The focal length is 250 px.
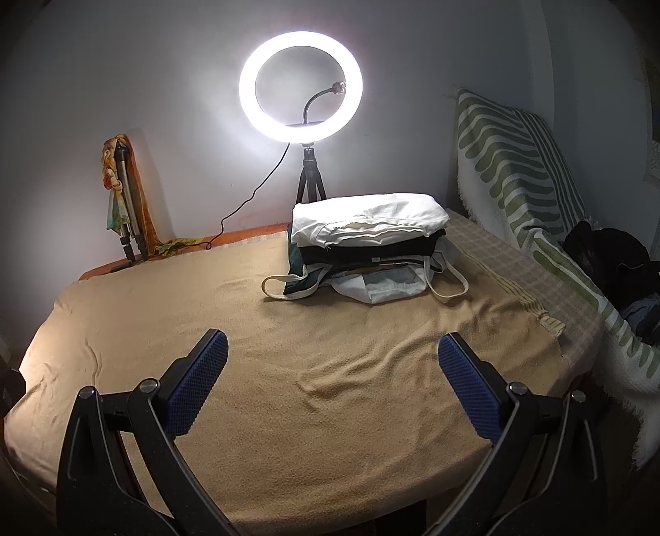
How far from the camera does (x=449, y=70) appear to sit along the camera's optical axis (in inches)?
22.36

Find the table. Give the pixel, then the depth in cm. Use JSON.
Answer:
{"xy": [123, 330], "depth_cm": 31.7}

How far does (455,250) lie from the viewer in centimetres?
43.8

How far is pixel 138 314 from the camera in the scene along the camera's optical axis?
14.02 inches

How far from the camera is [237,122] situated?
0.515 metres

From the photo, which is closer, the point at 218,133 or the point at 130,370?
the point at 130,370

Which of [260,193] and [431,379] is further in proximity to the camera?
[260,193]

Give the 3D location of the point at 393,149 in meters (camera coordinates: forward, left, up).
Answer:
(0.675, -0.183, 0.323)

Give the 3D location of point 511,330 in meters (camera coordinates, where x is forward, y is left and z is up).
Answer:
(0.301, -0.275, -0.106)

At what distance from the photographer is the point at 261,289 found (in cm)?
42.6

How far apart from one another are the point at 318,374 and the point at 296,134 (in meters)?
0.482

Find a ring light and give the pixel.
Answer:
(301, 81)

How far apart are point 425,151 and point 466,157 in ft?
0.438

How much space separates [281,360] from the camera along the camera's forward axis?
0.300 metres

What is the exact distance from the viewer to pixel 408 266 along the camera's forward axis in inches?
16.62

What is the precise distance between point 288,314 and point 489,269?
395mm

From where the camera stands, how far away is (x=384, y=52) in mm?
505

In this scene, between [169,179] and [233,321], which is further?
[169,179]

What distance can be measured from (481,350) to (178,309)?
479 millimetres
